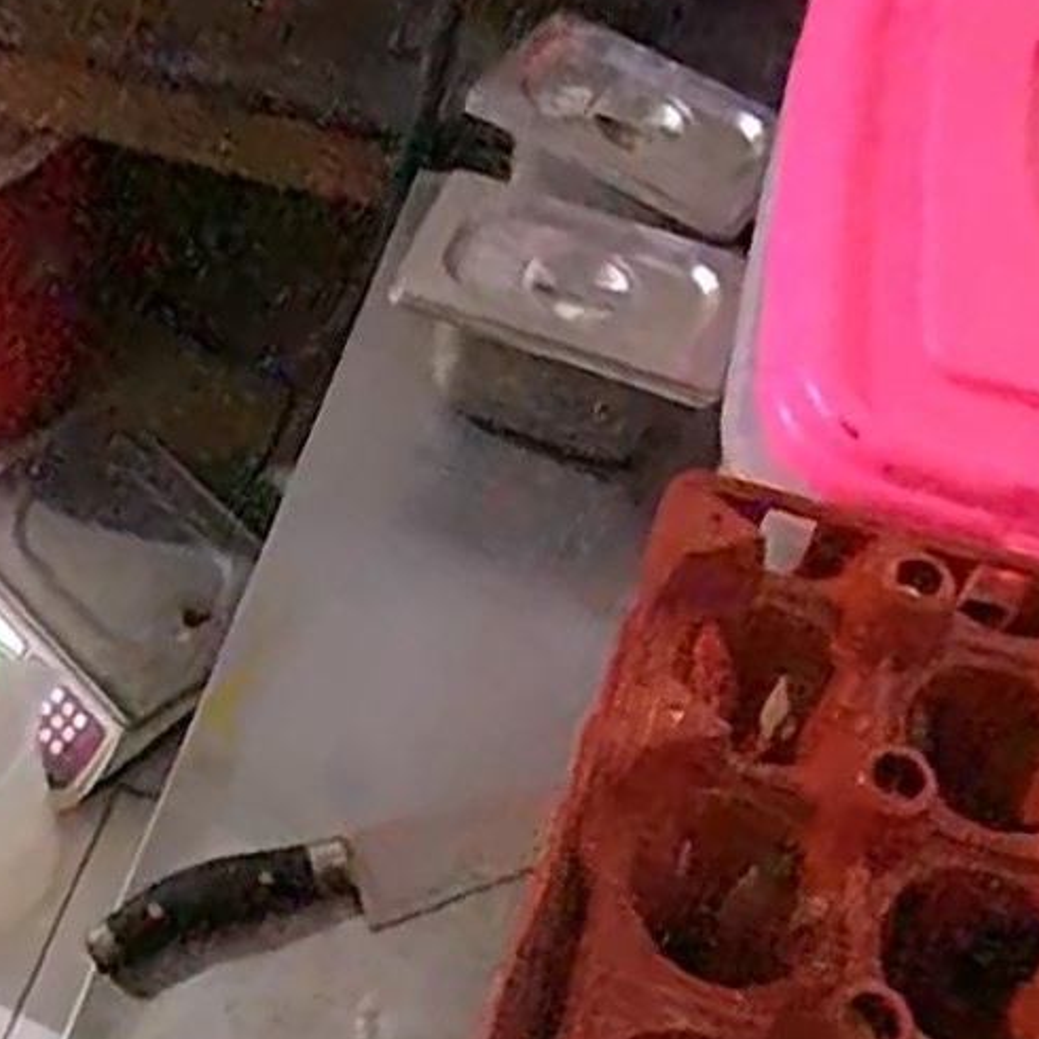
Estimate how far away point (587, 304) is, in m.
0.747
